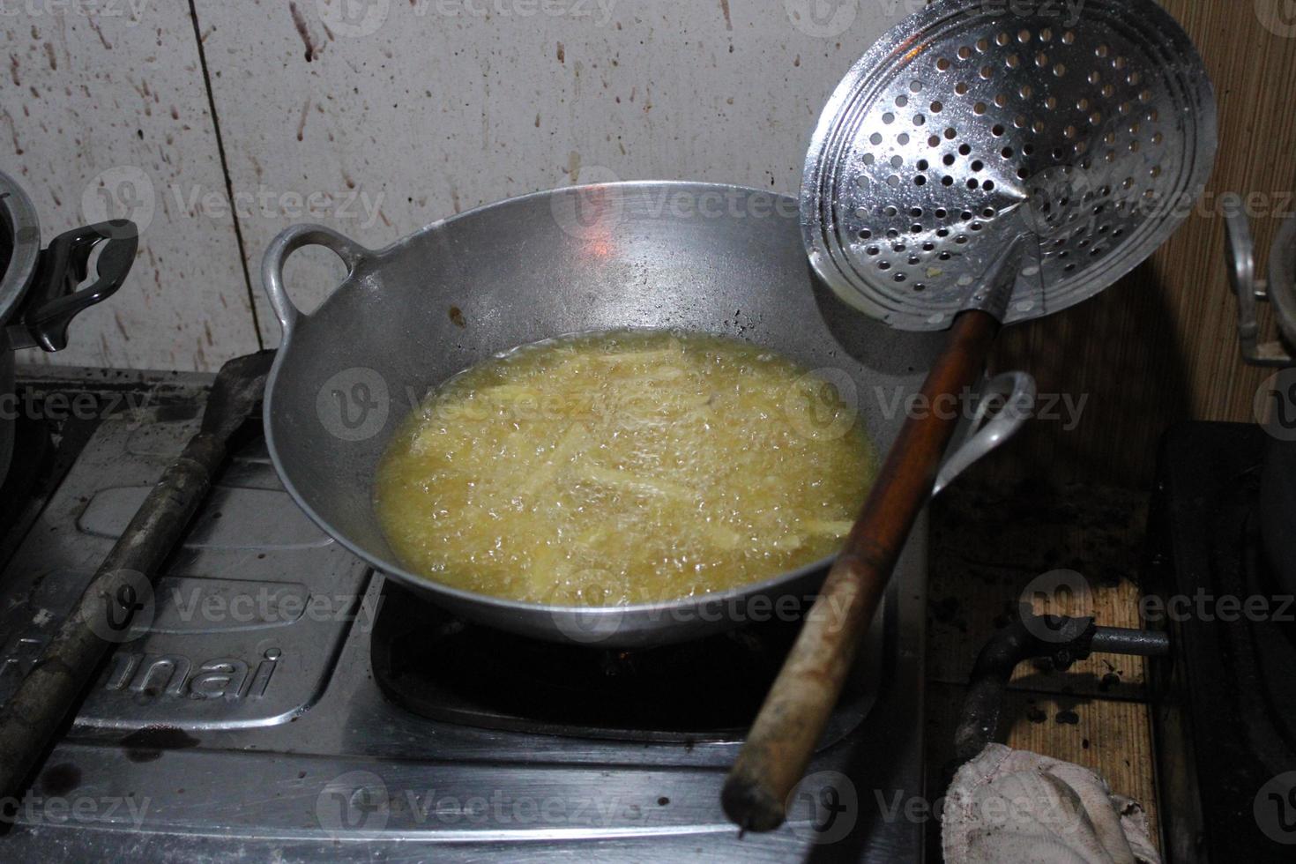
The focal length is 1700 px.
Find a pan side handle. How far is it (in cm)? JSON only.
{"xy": [288, 249], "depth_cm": 82.4}
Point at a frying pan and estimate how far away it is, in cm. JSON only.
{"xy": [559, 297], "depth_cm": 95.2}
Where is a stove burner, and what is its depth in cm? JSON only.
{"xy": [581, 676], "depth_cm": 79.8}
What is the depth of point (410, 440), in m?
0.893
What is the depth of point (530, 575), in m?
0.808
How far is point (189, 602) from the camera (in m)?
0.877
